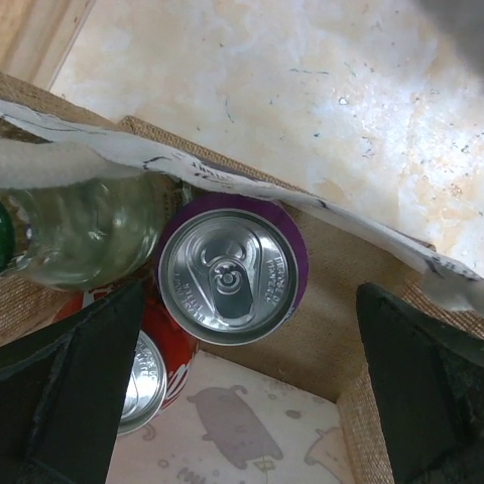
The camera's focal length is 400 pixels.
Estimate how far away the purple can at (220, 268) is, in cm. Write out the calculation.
Physical size ~ 5.8 cm
Opposite edges: (158, 261), (306, 279)
Size in pixels = sqrt((306 - 158)**2 + (279 - 261)**2) = 149 px
Distance = focal length * physical size / size in pixels = 400 * 5.8 / 149 = 15.6 cm
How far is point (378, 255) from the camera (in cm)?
25.6
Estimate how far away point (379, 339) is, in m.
0.124
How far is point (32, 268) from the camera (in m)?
0.116
